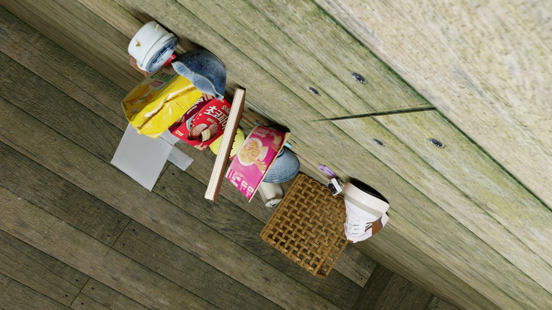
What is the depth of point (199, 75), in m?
0.673
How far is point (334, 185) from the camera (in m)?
1.001
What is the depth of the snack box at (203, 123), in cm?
91.0
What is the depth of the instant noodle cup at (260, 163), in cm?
87.4
